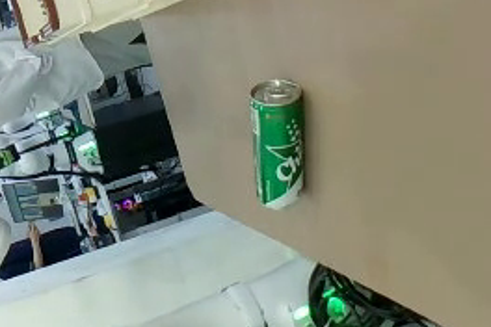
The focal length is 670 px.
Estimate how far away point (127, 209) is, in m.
3.838
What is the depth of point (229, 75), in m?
0.838
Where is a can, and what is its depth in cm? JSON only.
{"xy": [278, 110], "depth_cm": 64.8}
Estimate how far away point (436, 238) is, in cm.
51.0
